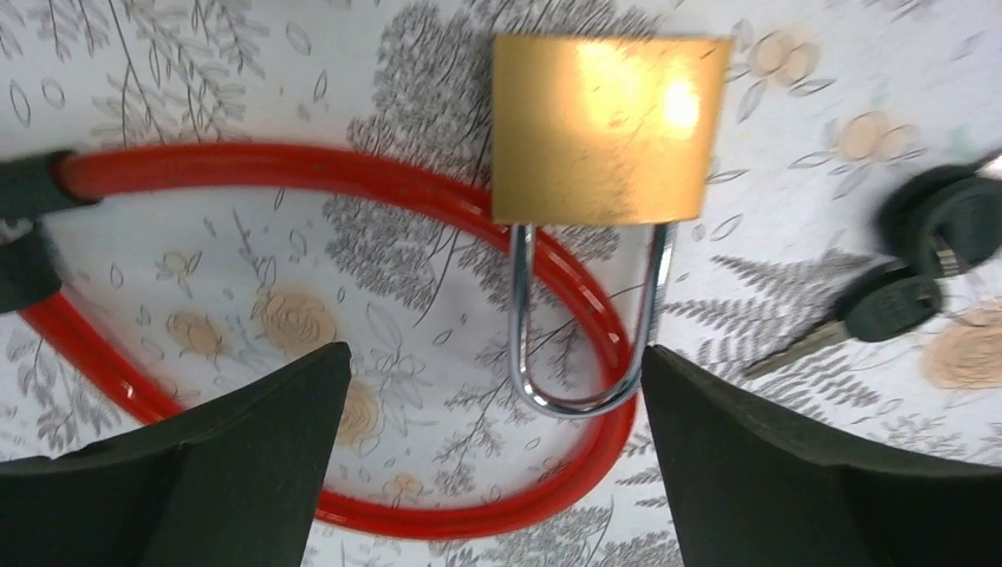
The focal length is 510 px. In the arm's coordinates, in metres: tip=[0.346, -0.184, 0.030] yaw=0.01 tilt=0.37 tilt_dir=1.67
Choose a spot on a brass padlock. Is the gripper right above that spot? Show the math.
Brass padlock: pixel (606, 103)
Spot straight below the gripper: (499, 308)
Offset right in the image ≈ 0.027 m
Offset up in the image ≈ 0.069 m
Image right, in the arm's axes = (cos(yaw), sin(yaw)) = (cos(0.01), sin(0.01)) = (1.000, 0.010)
Image up, in the arm's axes = (-sin(yaw), cos(yaw)) = (-0.010, 1.000)
Move = offset right · image right + offset up · image up = 0.027 · (1.000, 0.010) + 0.069 · (-0.010, 1.000) = (0.026, 0.069) m
New position = tip + move = (0.346, -0.184) + (0.026, 0.069) = (0.372, -0.115) m
Distance to move = √(0.026² + 0.069²) = 0.074 m
Lined up (within 0.02 m)? 0.074 ≥ 0.02, so no
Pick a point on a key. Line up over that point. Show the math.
Key: pixel (892, 300)
Spot straight below the gripper: (499, 308)
Offset right in the image ≈ 0.123 m
Offset up in the image ≈ 0.010 m
Image right, in the arm's axes = (cos(yaw), sin(yaw)) = (cos(0.01), sin(0.01)) = (1.000, 0.010)
Image up, in the arm's axes = (-sin(yaw), cos(yaw)) = (-0.010, 1.000)
Move = offset right · image right + offset up · image up = 0.123 · (1.000, 0.010) + 0.010 · (-0.010, 1.000) = (0.123, 0.011) m
New position = tip + move = (0.346, -0.184) + (0.123, 0.011) = (0.469, -0.173) m
Distance to move = √(0.123² + 0.011²) = 0.123 m
Lined up already (within 0.02 m)? 0.123 ≥ 0.02, so no
